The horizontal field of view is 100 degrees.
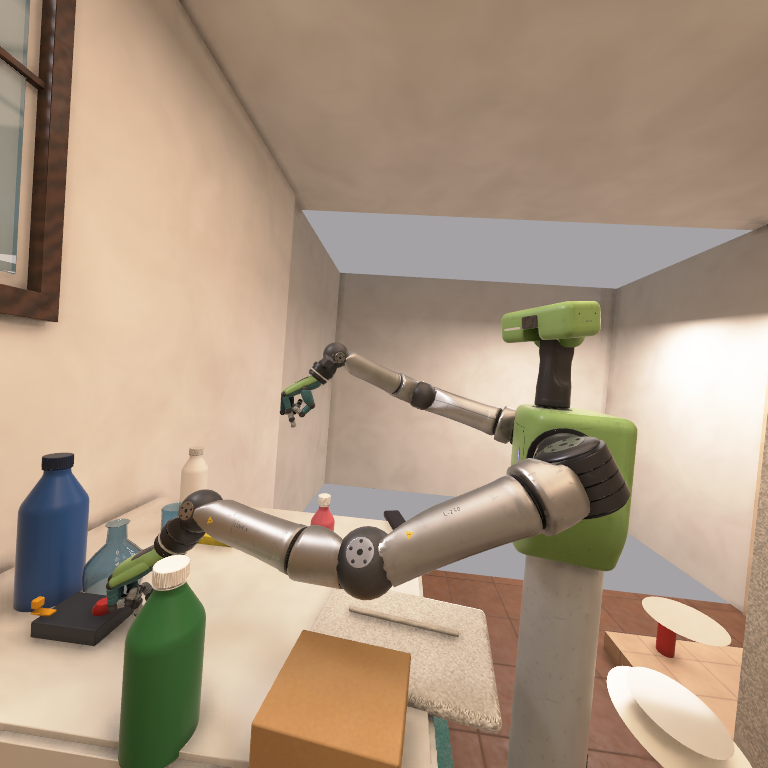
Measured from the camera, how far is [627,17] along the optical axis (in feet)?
3.41

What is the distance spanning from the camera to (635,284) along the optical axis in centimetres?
338.1

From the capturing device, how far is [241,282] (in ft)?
5.35

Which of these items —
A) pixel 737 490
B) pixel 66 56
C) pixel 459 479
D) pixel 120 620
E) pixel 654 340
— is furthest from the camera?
pixel 459 479

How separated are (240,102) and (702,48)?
1.83 metres

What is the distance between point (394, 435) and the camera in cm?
388.4

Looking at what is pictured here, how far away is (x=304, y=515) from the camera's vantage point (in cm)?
110.4

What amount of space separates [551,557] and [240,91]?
6.831ft

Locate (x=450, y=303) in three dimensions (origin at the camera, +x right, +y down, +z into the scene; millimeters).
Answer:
(795, -962, 3815)

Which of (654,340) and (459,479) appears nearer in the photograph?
(654,340)

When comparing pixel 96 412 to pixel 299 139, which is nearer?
pixel 96 412

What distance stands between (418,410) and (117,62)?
134.35 inches

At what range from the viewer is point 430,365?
384.2 centimetres

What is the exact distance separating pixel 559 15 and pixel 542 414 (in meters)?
1.37

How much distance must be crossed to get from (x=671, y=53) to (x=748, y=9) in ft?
0.60

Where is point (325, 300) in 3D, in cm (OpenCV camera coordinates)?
(-61.1, -87.2, 333.3)

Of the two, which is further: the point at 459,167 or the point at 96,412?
the point at 459,167

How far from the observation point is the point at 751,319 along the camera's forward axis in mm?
2206

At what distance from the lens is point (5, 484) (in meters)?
0.71

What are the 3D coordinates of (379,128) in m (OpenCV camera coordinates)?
(-0.022, -1.269, 1.586)

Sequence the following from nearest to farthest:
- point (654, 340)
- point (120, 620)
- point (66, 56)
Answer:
1. point (120, 620)
2. point (66, 56)
3. point (654, 340)

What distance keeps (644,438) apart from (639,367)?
0.71m

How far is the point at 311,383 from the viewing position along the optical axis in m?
0.87
